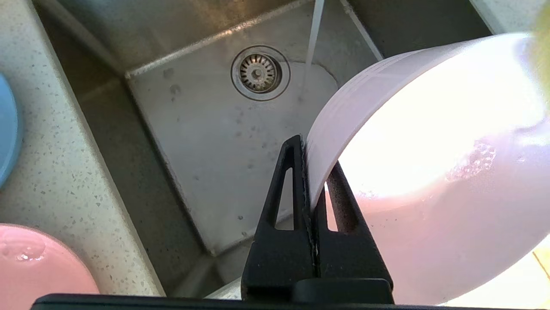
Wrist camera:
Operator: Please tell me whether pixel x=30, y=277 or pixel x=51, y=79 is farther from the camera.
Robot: Pixel x=51, y=79
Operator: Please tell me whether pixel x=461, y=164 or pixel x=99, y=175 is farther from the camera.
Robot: Pixel x=99, y=175
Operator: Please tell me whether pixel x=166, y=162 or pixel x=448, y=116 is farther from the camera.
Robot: Pixel x=166, y=162
